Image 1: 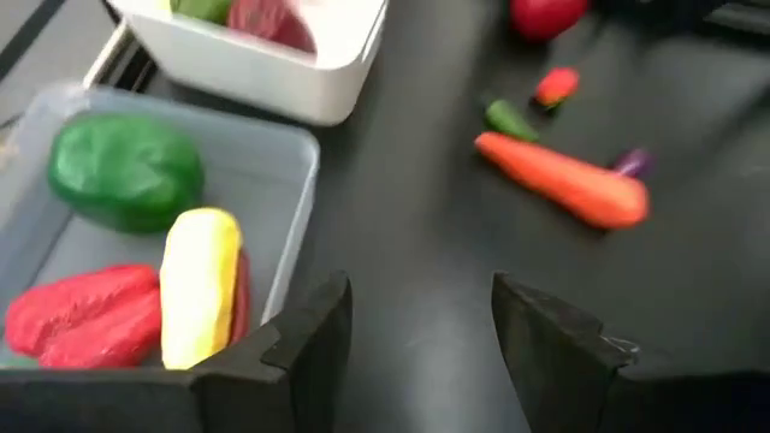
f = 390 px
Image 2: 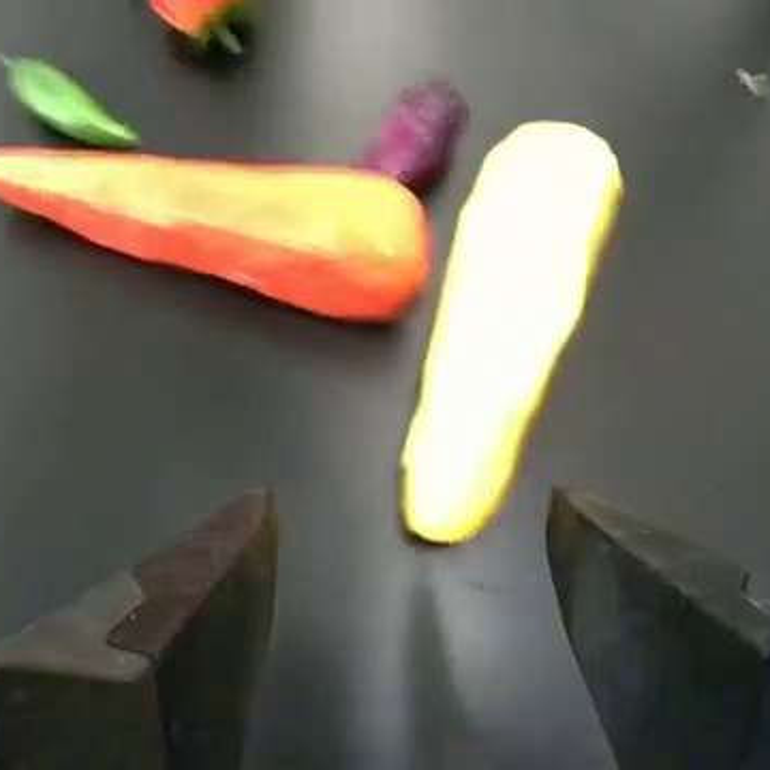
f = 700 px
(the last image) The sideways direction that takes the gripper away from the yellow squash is left.
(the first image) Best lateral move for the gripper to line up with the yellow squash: left.
